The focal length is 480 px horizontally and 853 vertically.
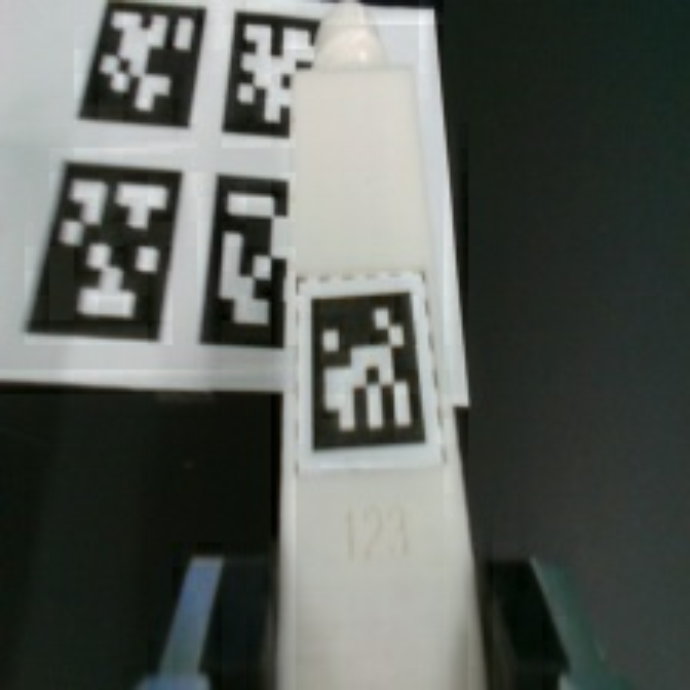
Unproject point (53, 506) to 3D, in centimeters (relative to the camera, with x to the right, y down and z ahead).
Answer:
(-9.3, 3.0, 15.4)

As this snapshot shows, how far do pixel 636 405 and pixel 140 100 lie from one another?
0.211m

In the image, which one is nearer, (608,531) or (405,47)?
(608,531)

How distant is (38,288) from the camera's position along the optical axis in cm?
17.9

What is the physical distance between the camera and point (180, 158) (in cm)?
20.3

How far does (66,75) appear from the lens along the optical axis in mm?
214

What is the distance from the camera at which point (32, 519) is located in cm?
15.2

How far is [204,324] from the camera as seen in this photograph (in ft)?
0.584

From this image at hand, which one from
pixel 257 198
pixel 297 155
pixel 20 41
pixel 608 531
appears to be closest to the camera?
pixel 297 155

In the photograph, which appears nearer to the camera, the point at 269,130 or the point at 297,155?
the point at 297,155

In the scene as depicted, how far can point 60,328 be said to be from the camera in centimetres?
17.4

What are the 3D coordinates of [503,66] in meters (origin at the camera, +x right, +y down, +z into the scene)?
(0.074, -0.075, 0.237)

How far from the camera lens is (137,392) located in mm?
168

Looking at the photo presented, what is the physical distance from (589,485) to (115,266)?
6.96 inches

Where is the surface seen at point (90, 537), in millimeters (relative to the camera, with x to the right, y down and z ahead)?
(-80, 35, 151)

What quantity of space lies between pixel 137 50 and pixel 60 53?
0.033 meters

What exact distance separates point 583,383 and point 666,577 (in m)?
0.044

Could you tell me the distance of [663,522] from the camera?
166mm

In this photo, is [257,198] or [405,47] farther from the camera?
[405,47]

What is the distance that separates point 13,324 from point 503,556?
6.89 inches

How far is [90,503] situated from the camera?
0.155m

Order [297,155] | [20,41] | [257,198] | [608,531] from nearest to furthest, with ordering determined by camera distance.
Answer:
[297,155]
[608,531]
[257,198]
[20,41]

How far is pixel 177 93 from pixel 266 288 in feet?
0.240
